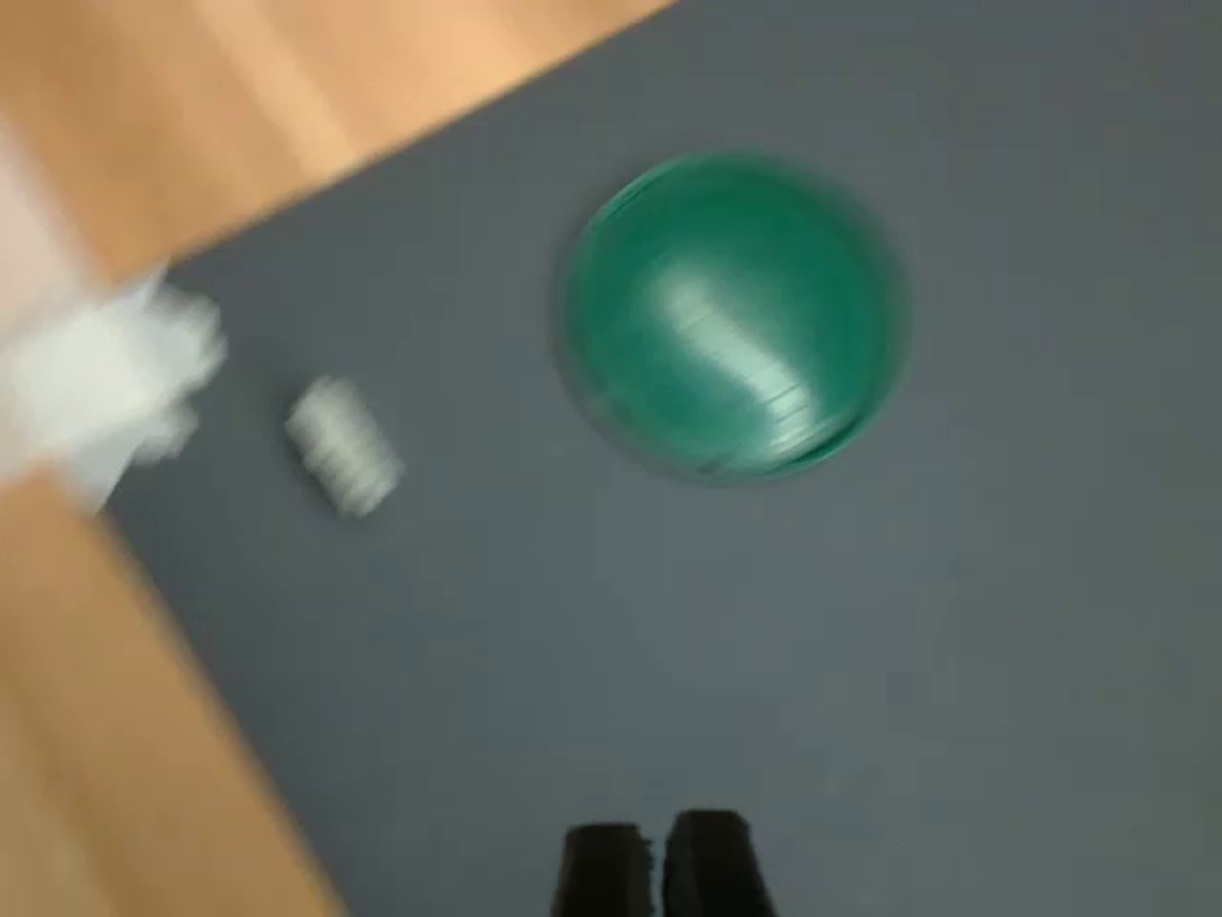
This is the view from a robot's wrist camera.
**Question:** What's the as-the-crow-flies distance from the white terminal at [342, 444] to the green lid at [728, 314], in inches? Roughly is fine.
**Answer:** Roughly 4 inches.

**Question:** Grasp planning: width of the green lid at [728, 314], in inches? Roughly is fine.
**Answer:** Something like 4 inches.

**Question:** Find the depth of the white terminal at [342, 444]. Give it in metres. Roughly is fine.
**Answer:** The white terminal at [342, 444] sits about 0.27 metres away.

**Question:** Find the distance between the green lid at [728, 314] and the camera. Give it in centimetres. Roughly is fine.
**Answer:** Approximately 31 centimetres.

